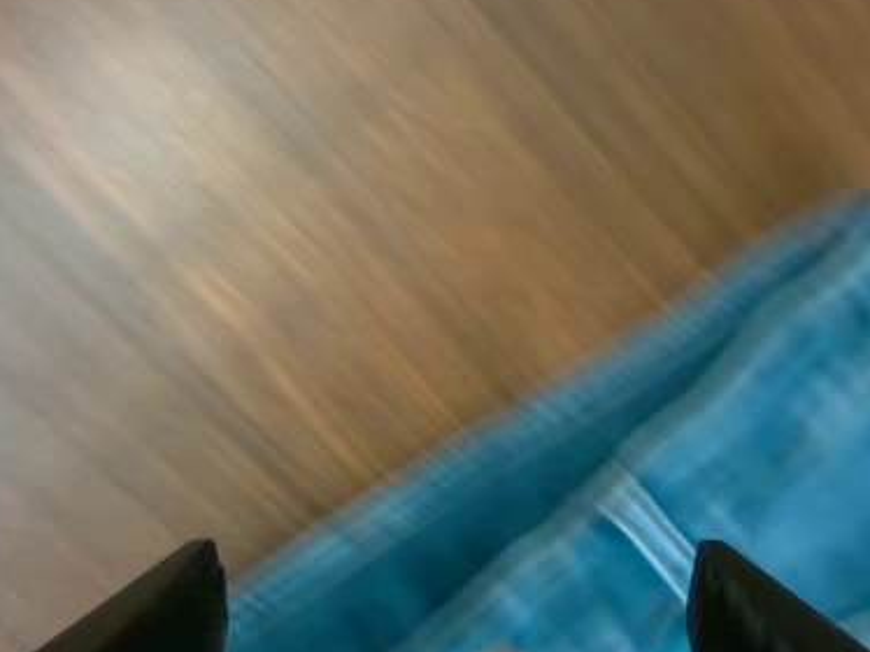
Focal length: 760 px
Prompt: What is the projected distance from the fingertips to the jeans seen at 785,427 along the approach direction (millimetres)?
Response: About 118 mm, forward only.

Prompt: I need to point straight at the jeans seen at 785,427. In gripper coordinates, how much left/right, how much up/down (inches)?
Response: The alignment correction needed for the jeans seen at 785,427 in the end effector's frame is 3.8 in to the right and 2.3 in down.

